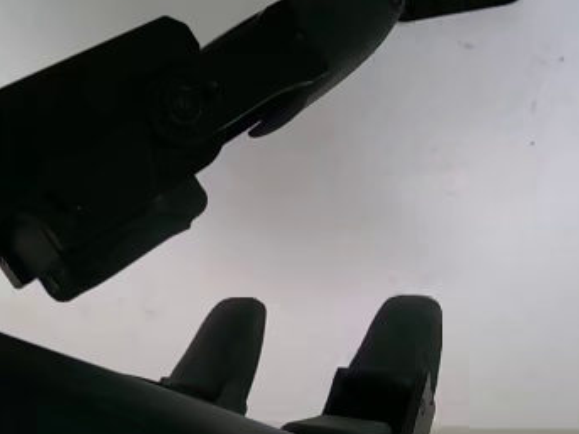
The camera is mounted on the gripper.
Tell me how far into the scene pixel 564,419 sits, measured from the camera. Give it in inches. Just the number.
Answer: 22.5
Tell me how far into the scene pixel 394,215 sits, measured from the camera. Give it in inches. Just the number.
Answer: 12.3
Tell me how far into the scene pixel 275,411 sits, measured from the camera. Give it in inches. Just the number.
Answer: 20.9
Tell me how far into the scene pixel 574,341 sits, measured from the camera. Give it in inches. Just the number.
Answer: 17.1
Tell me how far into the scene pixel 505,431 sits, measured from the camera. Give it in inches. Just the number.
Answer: 23.4
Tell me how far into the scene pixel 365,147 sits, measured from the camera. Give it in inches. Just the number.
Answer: 10.8
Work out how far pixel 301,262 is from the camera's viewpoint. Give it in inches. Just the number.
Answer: 13.7
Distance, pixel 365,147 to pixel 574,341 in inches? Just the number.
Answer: 9.9
